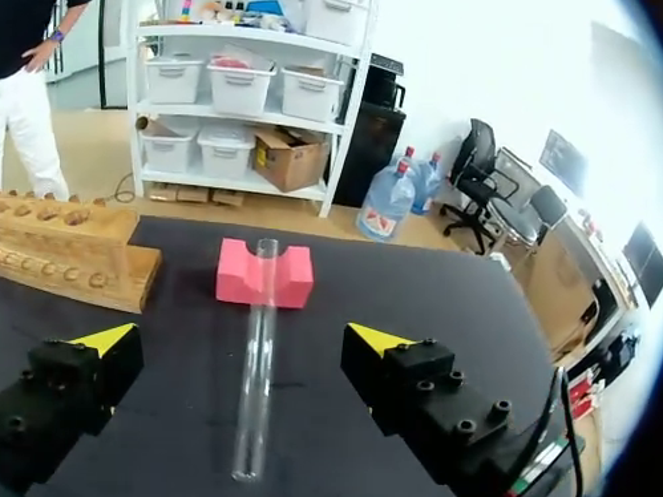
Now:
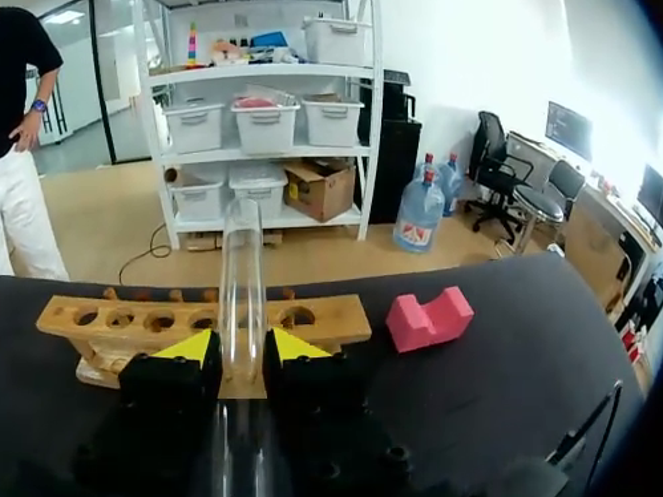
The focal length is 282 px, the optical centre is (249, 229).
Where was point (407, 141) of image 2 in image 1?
[387, 129]
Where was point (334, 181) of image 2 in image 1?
[301, 153]
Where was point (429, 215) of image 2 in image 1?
[395, 207]
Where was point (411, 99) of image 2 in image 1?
[401, 89]
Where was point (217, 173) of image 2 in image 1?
[190, 128]
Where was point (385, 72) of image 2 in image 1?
[376, 57]
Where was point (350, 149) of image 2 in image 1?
[322, 124]
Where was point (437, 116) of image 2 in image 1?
[430, 115]
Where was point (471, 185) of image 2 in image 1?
[449, 189]
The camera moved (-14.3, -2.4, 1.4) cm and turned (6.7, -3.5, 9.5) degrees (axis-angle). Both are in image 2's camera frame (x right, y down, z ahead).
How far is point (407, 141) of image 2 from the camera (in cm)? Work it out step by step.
In image 1: (387, 129)
Lens distortion: too large to triangulate
Estimated depth ≈ 142.0 cm
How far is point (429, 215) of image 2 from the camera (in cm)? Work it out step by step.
In image 1: (395, 207)
Lens distortion: too large to triangulate
Estimated depth ≈ 132.3 cm
